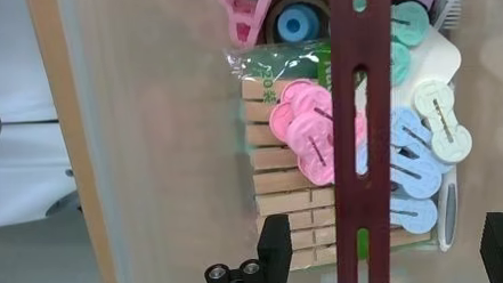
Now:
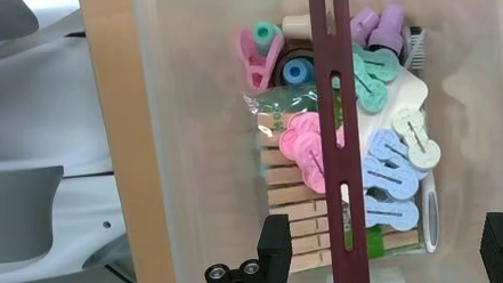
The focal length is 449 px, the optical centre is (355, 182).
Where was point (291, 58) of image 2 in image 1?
[288, 6]
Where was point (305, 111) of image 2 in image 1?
[304, 79]
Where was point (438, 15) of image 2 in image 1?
out of view
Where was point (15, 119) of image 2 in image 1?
out of view
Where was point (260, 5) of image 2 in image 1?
out of view
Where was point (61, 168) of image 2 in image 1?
out of view
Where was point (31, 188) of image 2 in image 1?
out of view
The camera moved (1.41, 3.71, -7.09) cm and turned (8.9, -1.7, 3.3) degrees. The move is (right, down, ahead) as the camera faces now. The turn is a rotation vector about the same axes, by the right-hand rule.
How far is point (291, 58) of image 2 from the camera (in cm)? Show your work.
Match in image 1: (288, 6)
Lens distortion: small
Corrected for the turn = (288, 6) rotated by (-8.9, 1.7, -3.3) degrees = (297, 86)
Parallax in y = 86 − 58 = 28 px
Pixels from centre = 86 − 182 = -96 px
Depth = (focal length × move down − pixels from centre × move ahead) / parallax = (449 × 3.71 − (-96) × (-7.09)) / 28 = (1665.79 − 680.64) / 28 = 985.15 / 28 = 35.2 cm
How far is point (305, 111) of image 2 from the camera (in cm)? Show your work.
Match in image 1: (304, 79)
Lens distortion: small
Corrected for the turn = (304, 79) rotated by (-8.9, 1.7, -3.3) degrees = (315, 153)
Parallax in y = 153 − 111 = 42 px
Pixels from centre = 153 − 182 = -29 px
Depth = (focal length × move down − pixels from centre × move ahead) / parallax = (449 × 3.71 − (-29) × (-7.09)) / 42 = (1665.79 − 205.61) / 42 = 1460.18 / 42 = 34.8 cm
